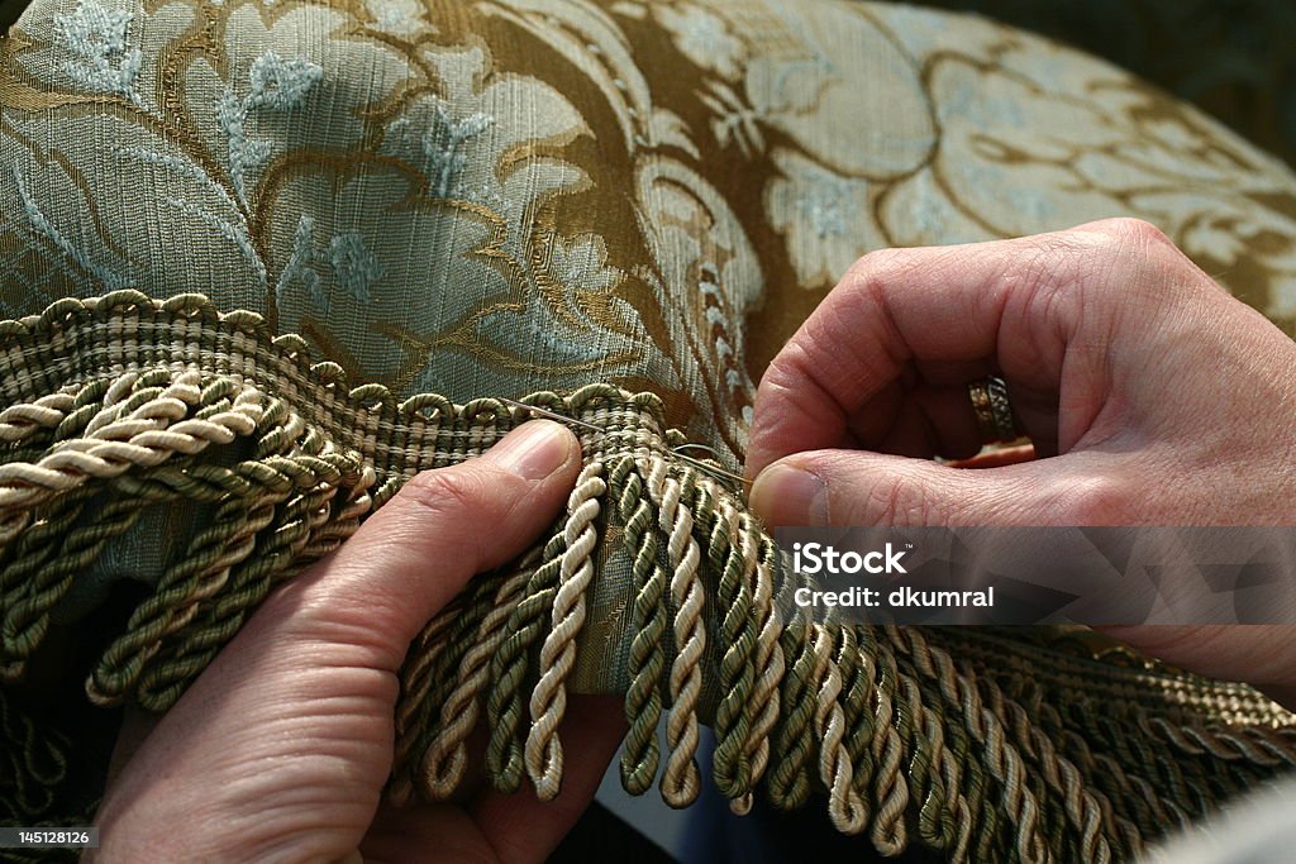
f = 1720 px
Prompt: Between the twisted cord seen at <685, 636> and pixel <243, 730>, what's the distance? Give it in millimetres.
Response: 86

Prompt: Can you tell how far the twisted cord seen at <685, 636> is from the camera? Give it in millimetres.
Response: 338

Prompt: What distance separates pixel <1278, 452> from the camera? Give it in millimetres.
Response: 344

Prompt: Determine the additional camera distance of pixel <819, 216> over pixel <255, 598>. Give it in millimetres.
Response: 117

